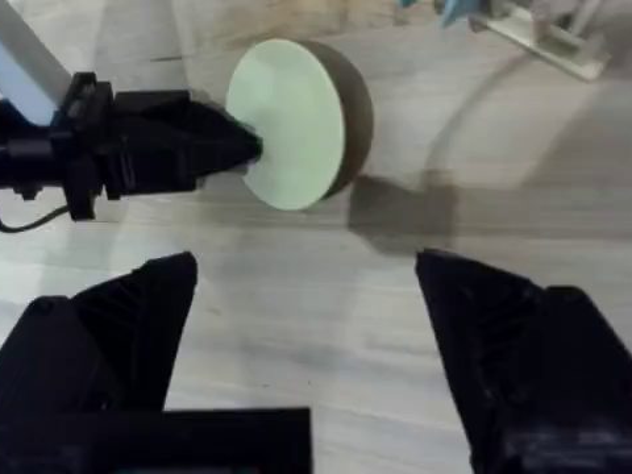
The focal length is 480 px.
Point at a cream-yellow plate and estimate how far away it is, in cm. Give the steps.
Position in the image: (285, 100)
Opposite edges: (267, 41), (309, 205)
Size in pixels = √((309 - 267)² + (205 - 41)²) = 169 px
Physical size ≈ 11.7 cm
Distance = focal length × physical size / size in pixels = 480 × 11.7 / 169 = 33.2 cm
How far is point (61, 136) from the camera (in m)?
0.274
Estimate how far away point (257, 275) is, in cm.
39.2
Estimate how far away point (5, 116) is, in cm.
29.5
